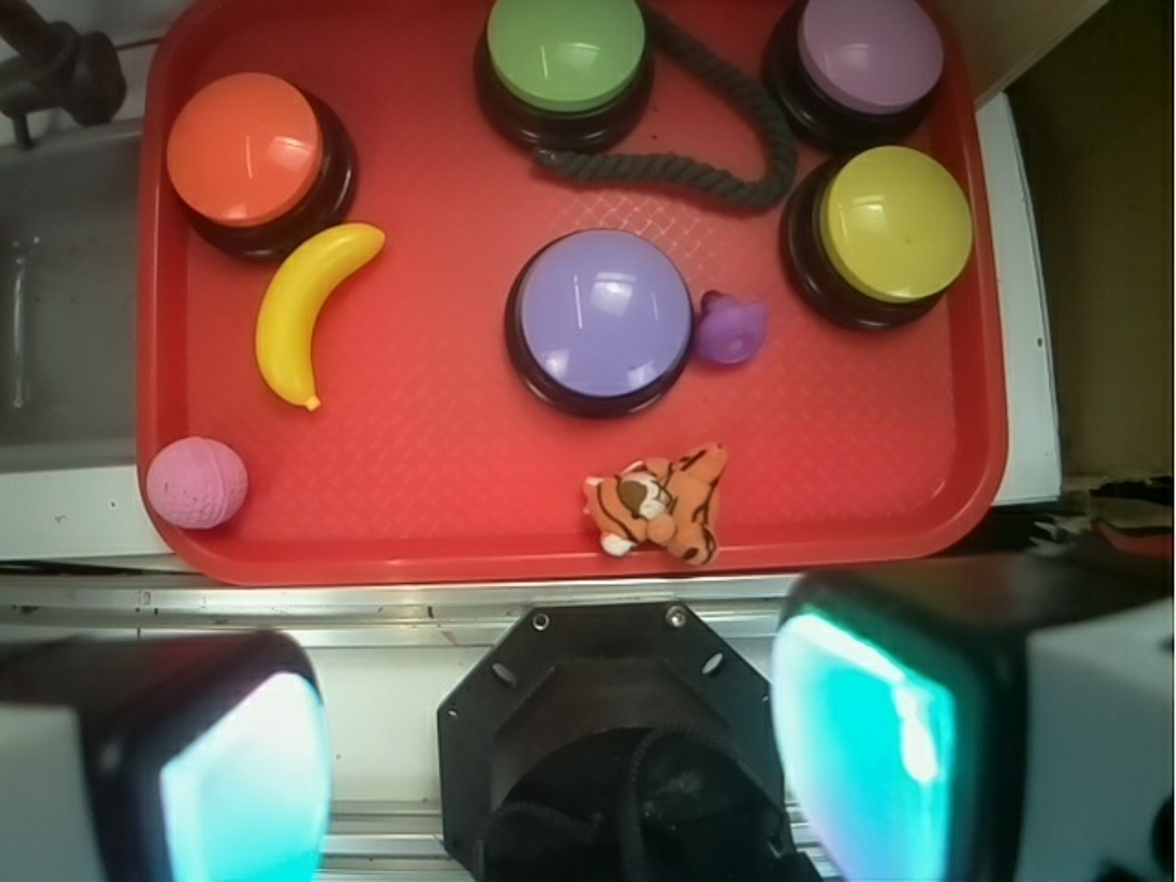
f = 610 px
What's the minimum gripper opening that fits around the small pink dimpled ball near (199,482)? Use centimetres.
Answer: 4.2 centimetres.
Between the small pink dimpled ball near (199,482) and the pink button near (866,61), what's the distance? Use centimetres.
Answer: 35.5 centimetres.
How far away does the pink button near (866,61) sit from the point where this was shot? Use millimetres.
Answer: 264 millimetres.
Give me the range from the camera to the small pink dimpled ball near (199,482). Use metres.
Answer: 0.257 metres.
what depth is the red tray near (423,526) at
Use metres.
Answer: 0.288 metres.
